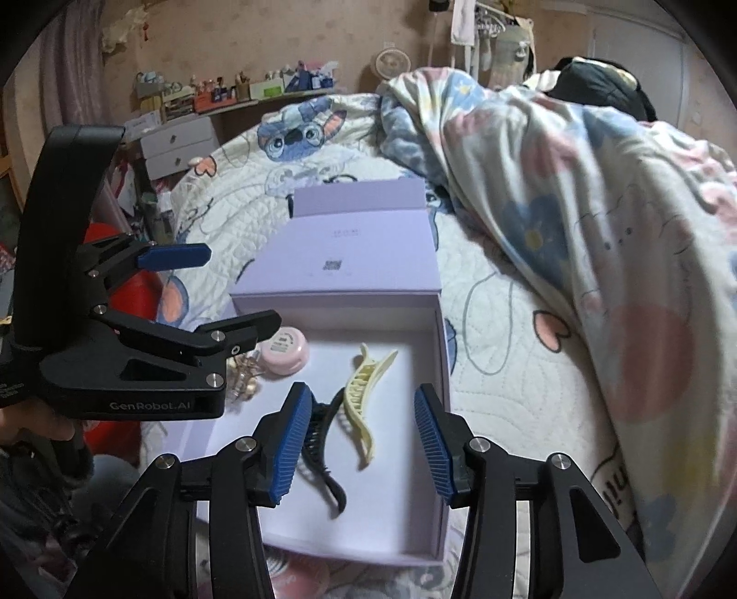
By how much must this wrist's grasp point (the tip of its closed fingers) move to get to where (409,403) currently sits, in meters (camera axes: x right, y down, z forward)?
(0.040, 0.042, 0.113)

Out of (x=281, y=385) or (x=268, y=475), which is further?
(x=281, y=385)

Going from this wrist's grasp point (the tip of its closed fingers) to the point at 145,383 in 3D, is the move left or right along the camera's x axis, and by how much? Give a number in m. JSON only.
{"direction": "left", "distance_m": 0.081}

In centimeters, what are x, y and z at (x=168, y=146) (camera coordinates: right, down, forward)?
(-95.5, -82.7, 96.5)

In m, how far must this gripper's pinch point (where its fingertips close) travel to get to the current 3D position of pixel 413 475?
0.122

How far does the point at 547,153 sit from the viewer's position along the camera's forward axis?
0.895 ft

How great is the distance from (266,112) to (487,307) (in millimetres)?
1607

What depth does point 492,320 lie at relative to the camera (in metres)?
0.291

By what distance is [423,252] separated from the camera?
30.5cm

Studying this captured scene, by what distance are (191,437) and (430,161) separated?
1.964ft

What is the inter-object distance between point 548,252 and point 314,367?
12.19 inches

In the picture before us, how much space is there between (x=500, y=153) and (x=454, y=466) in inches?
17.26

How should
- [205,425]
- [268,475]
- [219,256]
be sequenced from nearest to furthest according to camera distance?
1. [268,475]
2. [205,425]
3. [219,256]

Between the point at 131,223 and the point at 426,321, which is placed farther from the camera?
the point at 131,223

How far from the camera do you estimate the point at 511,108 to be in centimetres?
35.1

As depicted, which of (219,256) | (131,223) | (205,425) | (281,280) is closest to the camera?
(205,425)

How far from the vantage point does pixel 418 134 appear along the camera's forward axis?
0.532 metres

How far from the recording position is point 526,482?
62 millimetres

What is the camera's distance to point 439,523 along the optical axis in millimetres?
146

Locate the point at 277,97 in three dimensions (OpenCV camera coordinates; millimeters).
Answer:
(-408, -1026, 1010)

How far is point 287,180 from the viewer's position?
1.786 ft

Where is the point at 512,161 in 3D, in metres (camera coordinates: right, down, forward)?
(0.221, -0.226, 0.334)

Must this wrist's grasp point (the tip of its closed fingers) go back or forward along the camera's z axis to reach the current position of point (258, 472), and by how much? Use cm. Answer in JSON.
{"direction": "back", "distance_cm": 6.1}

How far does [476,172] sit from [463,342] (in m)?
0.292

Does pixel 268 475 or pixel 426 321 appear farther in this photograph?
pixel 426 321

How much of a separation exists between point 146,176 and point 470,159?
1576 mm

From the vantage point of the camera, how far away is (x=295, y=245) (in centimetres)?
35.6
